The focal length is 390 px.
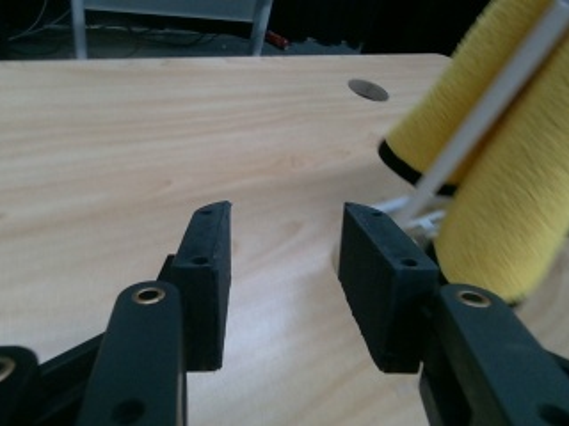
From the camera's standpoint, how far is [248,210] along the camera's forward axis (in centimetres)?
25.6

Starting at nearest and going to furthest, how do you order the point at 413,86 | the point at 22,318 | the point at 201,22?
the point at 22,318
the point at 413,86
the point at 201,22

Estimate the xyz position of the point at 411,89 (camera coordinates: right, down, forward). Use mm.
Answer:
(155, -153, 490)

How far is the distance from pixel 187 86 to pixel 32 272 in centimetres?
22.7

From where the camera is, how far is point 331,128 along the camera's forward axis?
36.4cm

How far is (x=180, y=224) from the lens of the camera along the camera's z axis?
0.230m

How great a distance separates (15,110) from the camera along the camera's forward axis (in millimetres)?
258

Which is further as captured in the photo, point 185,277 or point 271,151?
point 271,151

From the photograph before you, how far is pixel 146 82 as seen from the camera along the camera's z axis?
0.334 m

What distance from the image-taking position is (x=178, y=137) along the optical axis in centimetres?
29.1

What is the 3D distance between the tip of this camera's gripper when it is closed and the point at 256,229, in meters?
0.134

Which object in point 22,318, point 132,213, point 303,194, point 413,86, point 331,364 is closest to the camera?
point 22,318

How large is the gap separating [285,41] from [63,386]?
231.0cm

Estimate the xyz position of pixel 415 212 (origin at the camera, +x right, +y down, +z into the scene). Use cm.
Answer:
(6.1, 0.0, 19.0)

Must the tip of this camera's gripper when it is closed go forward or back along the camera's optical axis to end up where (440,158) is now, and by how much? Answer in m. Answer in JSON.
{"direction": "forward", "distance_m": 0.058}

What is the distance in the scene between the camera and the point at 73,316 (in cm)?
17.1

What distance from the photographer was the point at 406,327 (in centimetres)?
7.9

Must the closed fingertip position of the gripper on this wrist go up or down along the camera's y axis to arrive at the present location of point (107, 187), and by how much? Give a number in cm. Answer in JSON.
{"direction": "up", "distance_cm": 2.3}

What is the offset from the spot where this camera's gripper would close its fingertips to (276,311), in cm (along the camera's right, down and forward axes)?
(-0.4, 4.6, 9.5)

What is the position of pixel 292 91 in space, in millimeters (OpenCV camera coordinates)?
(7, -126, 399)

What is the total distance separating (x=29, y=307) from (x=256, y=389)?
0.368ft

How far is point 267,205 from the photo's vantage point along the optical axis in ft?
0.870

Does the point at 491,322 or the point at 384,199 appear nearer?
the point at 491,322

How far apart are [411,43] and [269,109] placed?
117.8cm

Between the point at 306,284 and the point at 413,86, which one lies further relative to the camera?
the point at 413,86

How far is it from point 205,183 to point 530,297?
234 mm
